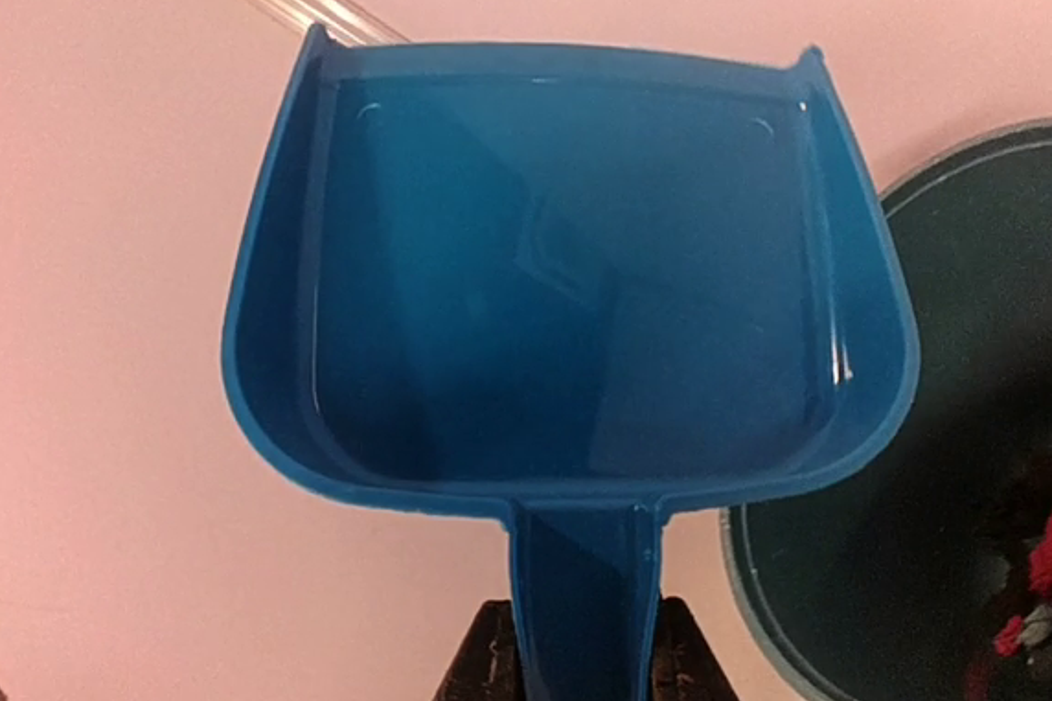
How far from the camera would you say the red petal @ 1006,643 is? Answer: 28.7 centimeters
